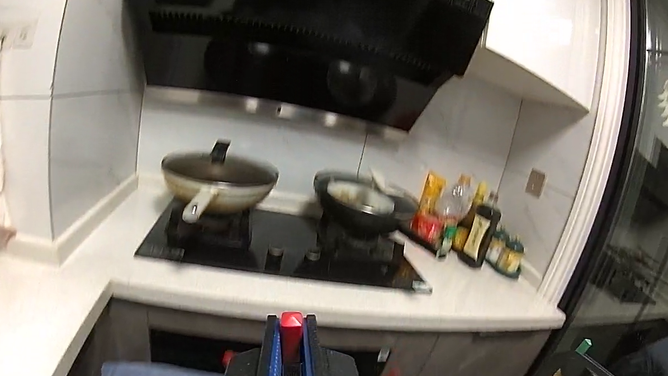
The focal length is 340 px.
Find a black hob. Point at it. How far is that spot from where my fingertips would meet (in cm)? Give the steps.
Where the fingertips would meet: at (290, 325), depth: about 13.1 cm
Black hob: at (251, 252), depth: about 87.6 cm
Forward = object depth - fingertip depth = 87.6 - 13.1 = 74.5 cm
Right of the fingertips: about -10.2 cm
Down from the fingertips: about 0.8 cm
Total distance = sqrt(forward^2 + right^2 + down^2) = sqrt(74.5^2 + (-10.2)^2 + 0.8^2) = 75.2 cm
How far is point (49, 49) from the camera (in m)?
0.454
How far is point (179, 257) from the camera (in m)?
0.774
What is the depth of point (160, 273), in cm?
70.5
